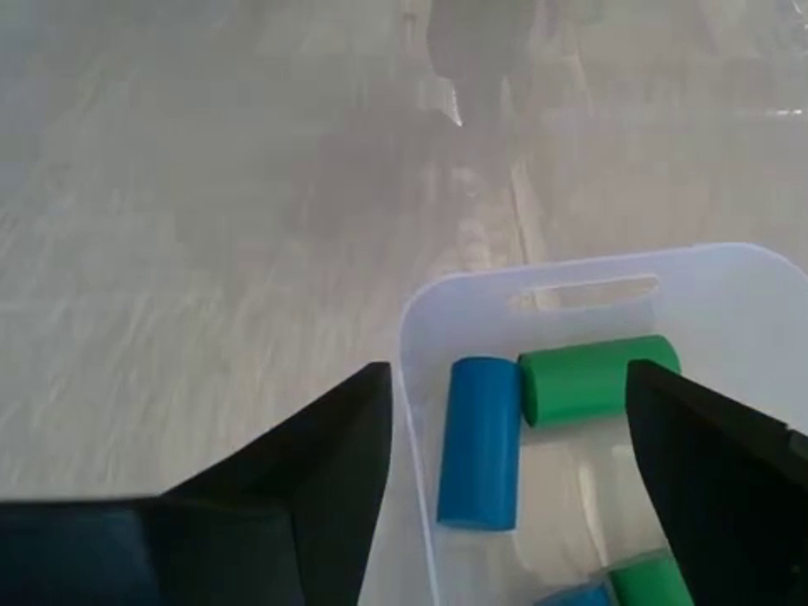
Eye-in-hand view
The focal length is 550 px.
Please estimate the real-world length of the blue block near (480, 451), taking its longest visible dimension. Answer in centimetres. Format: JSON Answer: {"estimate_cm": 6.1}
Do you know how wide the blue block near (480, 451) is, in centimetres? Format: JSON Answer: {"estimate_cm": 2.7}
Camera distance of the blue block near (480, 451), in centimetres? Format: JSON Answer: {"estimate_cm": 19.6}
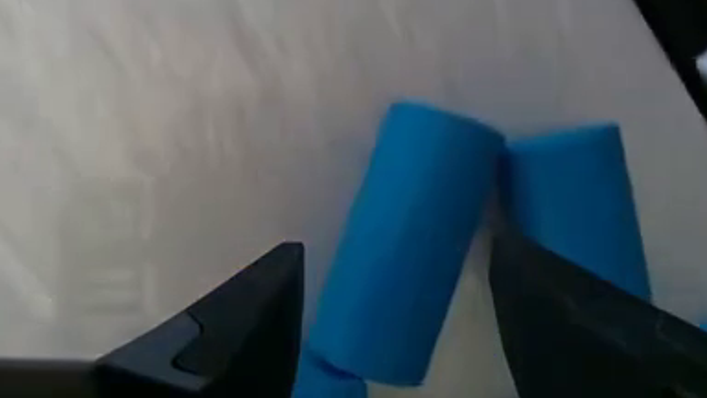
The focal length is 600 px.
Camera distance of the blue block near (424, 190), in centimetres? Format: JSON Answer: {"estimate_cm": 12.9}
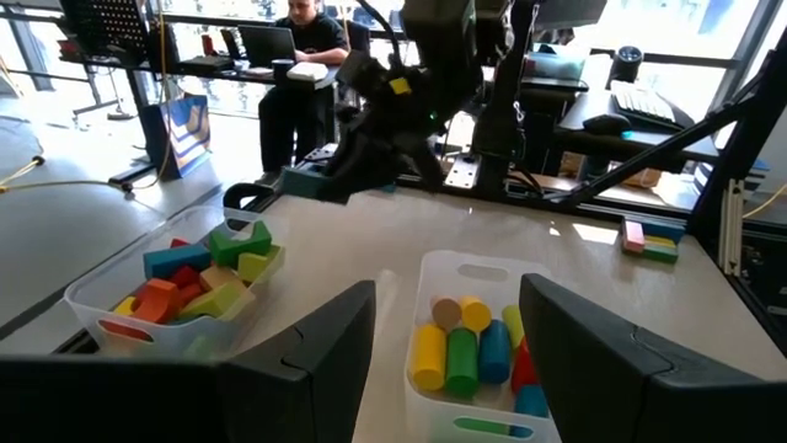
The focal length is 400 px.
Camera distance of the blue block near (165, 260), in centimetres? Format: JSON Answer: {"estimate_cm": 41.4}
